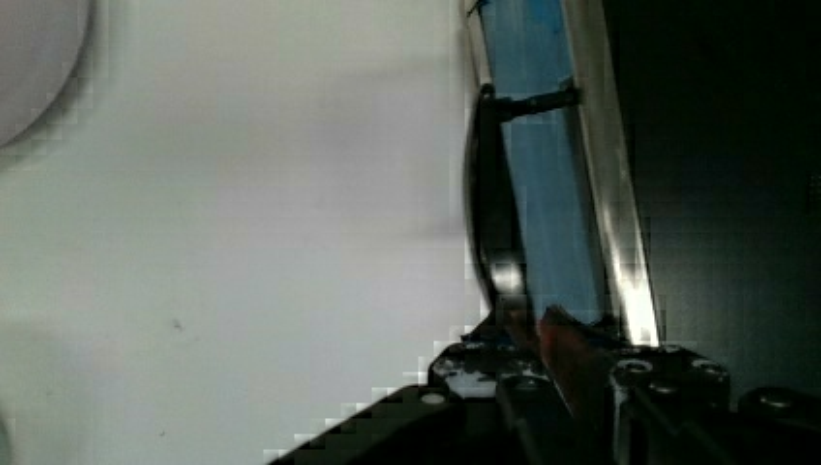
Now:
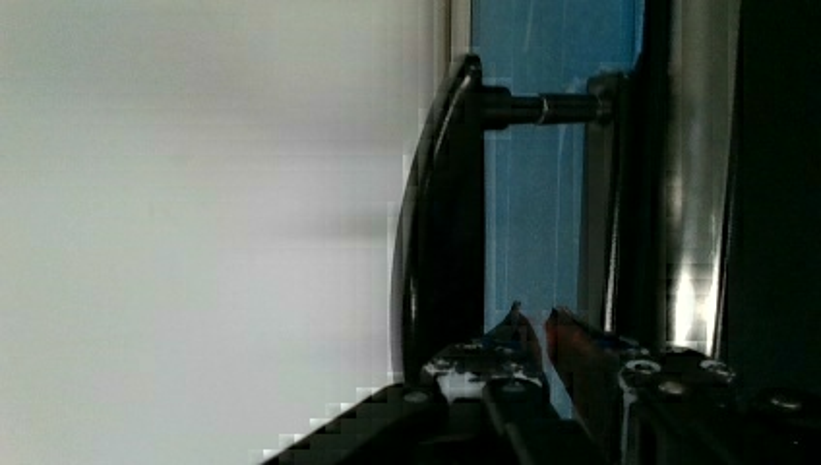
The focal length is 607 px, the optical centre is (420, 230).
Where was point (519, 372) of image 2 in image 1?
on the gripper
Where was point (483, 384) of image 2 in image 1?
on the gripper
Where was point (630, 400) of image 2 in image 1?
on the gripper
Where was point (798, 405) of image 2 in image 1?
on the gripper
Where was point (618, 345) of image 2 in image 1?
on the gripper
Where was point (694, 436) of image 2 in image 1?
on the gripper
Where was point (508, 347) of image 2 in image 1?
on the gripper
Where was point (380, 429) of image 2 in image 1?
on the gripper
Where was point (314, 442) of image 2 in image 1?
on the gripper
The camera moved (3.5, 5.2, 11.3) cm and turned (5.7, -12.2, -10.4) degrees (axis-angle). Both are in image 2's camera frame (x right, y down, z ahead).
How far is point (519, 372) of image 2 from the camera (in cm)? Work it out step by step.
Match in image 1: it moves with the camera, so can't triangulate
Depth ≈ 12.6 cm
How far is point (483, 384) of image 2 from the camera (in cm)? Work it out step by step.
Match in image 1: it moves with the camera, so can't triangulate
Depth ≈ 11.9 cm
